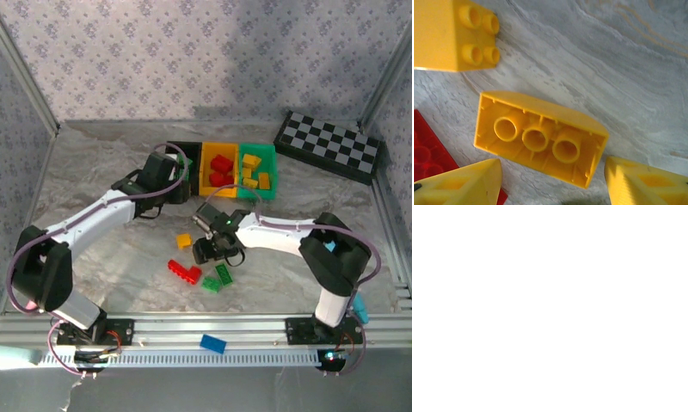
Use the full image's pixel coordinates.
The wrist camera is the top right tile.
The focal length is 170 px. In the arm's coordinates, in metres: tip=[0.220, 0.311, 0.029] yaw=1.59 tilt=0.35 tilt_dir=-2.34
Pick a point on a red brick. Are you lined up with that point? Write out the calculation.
Red brick: at (427, 149)
Where the gripper would land: (553, 165)
Gap right in the image ≈ -0.091 m
Gap up in the image ≈ 0.000 m
Image right, in the arm's axes = (cos(yaw), sin(yaw)) = (cos(1.59), sin(1.59)) = (-0.019, 1.000)
Image up, in the arm's axes = (-sin(yaw), cos(yaw)) = (-1.000, -0.019)
Move = gap right × image right + gap up × image up = -0.091 × (-0.019, 1.000) + 0.000 × (-1.000, -0.019) = (0.002, -0.091) m
New position = tip + move = (0.220, 0.311) + (0.002, -0.091) = (0.222, 0.220) m
Length of the move = √(0.002² + (-0.091)²) = 0.091 m
Lined up (within 0.02 m)? 0.091 ≥ 0.02, so no
